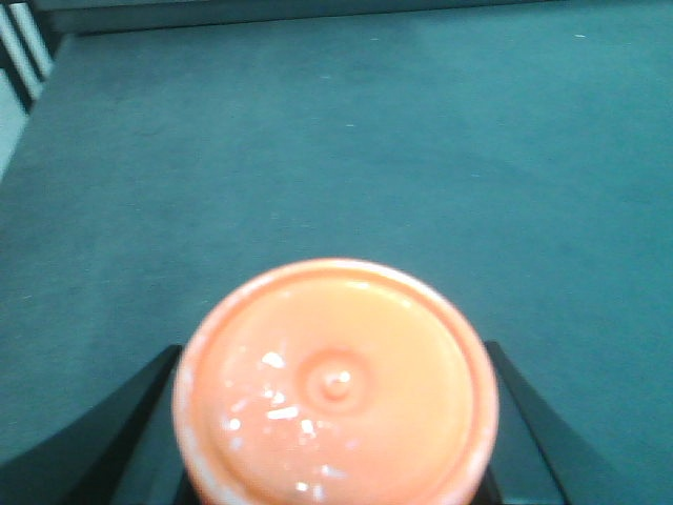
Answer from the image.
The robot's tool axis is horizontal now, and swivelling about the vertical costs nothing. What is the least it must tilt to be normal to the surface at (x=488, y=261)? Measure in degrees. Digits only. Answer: 90
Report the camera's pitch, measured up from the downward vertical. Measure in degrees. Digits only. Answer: 39
